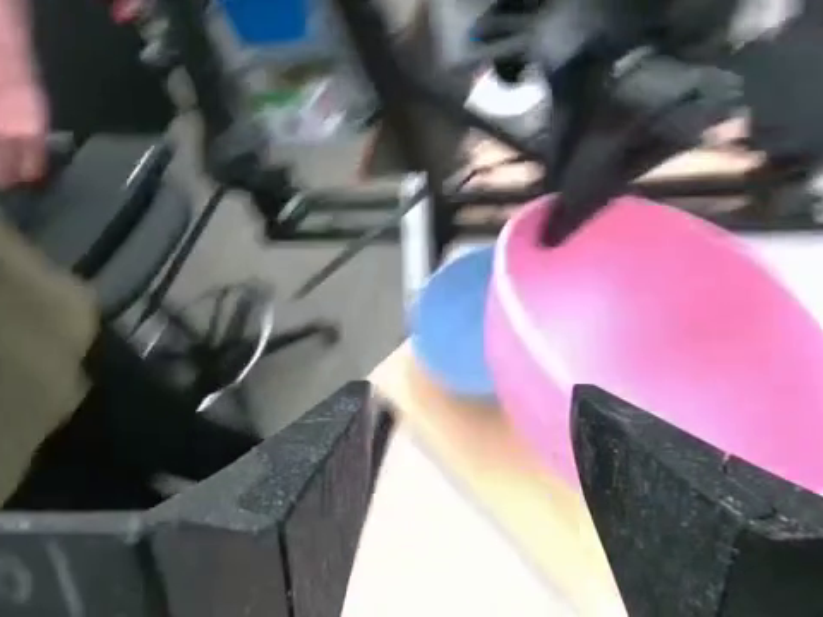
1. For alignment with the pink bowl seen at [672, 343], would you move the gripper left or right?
right
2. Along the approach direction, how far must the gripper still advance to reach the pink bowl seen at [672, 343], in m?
around 0.142 m
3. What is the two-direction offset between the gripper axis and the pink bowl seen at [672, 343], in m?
0.108 m to the right, then 0.049 m down
